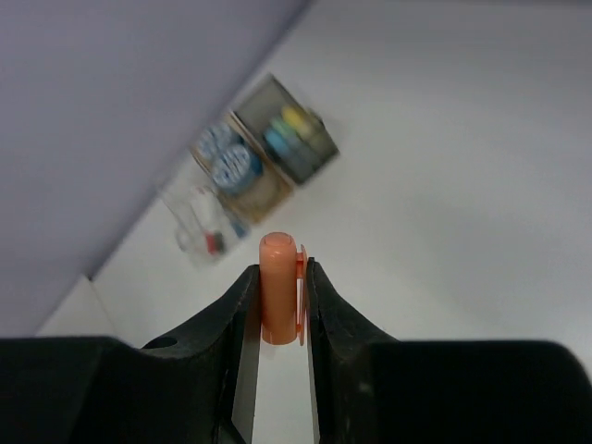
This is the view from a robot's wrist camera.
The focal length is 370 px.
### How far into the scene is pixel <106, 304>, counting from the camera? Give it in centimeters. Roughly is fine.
59 cm

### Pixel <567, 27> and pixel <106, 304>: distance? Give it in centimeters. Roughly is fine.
74 cm

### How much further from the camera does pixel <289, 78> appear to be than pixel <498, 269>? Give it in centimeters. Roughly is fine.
28 cm

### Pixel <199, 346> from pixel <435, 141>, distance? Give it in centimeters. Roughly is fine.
42 cm

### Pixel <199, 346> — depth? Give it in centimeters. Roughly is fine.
7 cm

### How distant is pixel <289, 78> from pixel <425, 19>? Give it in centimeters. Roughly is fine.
23 cm

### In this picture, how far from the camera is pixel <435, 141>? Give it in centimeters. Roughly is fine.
43 cm

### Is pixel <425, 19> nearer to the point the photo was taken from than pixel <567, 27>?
no

